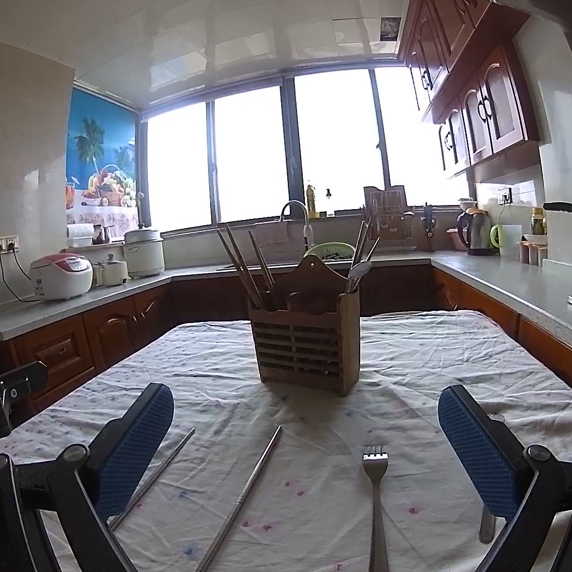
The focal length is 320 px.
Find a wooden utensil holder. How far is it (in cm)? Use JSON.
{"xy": [307, 349], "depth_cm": 43.6}
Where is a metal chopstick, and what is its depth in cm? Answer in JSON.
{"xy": [235, 511], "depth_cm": 22.2}
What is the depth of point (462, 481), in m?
0.224
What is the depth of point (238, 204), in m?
2.422
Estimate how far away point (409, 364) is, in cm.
48.9
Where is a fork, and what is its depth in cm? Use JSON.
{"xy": [376, 462], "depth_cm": 26.0}
